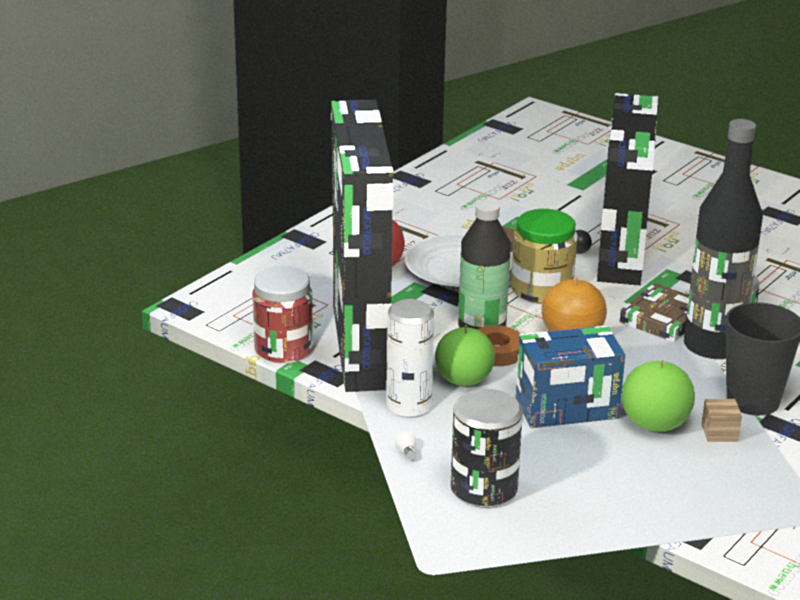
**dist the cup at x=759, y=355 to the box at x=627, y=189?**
Around 0.34 m

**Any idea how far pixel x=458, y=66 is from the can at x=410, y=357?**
Around 3.21 m

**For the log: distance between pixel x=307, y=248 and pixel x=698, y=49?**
Around 3.24 m

